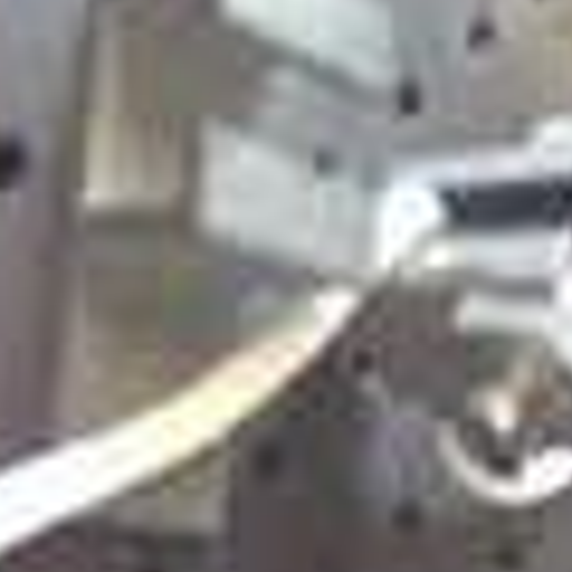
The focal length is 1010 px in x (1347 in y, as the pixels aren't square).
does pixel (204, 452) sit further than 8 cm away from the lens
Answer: yes
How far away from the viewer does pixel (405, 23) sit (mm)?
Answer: 173 mm
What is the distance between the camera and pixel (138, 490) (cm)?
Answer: 13.3 cm
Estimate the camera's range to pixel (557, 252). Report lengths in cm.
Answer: 11.2 cm
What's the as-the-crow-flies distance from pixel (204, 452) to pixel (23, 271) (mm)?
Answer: 33 mm
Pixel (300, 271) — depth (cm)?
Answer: 12.1 cm
